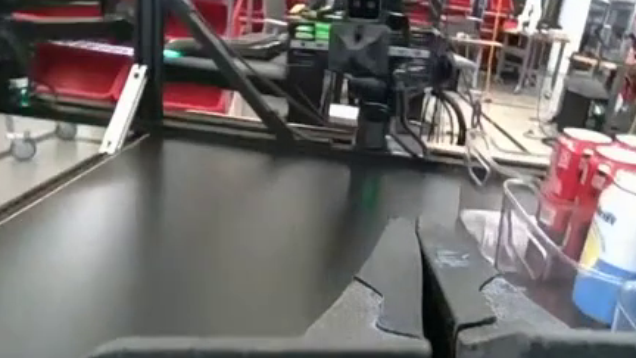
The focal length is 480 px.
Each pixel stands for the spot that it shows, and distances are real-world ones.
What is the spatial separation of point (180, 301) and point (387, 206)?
29.6 centimetres

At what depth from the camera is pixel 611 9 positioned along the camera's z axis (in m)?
3.993

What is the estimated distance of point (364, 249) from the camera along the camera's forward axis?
488 mm

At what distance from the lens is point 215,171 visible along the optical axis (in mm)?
652

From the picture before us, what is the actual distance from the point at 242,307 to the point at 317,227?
0.161m

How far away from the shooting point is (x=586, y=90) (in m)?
3.610

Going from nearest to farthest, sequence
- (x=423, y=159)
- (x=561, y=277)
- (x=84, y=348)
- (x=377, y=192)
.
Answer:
(x=84, y=348)
(x=561, y=277)
(x=377, y=192)
(x=423, y=159)

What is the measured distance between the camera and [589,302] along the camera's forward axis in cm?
39.9

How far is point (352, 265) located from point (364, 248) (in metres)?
0.042

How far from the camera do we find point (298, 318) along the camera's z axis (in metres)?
0.373

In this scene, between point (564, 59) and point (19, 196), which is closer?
point (19, 196)

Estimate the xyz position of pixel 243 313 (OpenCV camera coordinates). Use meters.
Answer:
(-0.056, 0.102, 0.375)

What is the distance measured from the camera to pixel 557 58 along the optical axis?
13.758 ft

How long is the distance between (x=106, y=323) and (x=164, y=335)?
4.3 centimetres

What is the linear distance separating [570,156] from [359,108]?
1.093ft

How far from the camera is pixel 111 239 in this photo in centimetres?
45.7

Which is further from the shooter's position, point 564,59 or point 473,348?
point 564,59

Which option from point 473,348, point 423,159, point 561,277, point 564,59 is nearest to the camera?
point 473,348

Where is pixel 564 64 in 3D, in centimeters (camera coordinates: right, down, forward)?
(226.4, -105.2, 417.1)

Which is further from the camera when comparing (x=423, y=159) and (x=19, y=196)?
(x=423, y=159)

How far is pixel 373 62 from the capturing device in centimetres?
56.2

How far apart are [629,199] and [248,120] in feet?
2.033

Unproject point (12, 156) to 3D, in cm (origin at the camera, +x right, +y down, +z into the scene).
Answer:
(-38.3, -2.8, 62.8)
